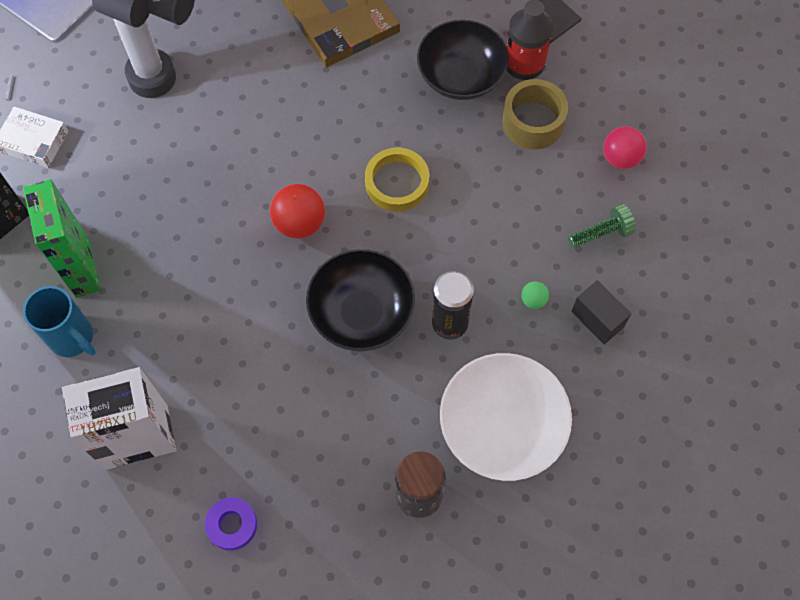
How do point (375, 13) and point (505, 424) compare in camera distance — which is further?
point (375, 13)

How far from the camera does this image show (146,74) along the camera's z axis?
1.66m

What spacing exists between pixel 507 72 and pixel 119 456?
0.85 m

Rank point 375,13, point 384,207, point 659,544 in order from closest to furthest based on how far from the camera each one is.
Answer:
point 659,544
point 384,207
point 375,13

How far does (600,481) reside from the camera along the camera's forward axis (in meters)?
1.46

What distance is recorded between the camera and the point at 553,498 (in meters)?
1.45

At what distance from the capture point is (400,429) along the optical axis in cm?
148.9

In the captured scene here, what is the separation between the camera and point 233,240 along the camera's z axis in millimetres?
1601

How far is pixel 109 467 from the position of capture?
146.2 cm

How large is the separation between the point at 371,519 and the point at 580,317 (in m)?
0.42

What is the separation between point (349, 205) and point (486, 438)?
1.370 ft

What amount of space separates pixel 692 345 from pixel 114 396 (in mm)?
811

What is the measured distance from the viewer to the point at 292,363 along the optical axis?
1527mm

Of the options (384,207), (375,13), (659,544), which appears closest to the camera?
(659,544)

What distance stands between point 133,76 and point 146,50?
2.97 inches

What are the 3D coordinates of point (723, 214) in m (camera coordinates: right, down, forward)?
(0.493, -0.130, 1.616)

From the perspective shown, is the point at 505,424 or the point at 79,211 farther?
the point at 79,211

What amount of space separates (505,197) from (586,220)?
0.13 metres

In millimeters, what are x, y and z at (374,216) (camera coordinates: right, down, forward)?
(-39, -127, 1616)

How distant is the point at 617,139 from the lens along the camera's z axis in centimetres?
159.7

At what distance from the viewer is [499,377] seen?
1.50 metres

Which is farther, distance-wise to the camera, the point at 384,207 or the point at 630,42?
the point at 630,42

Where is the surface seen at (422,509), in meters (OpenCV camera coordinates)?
(0.029, 0.274, 1.384)
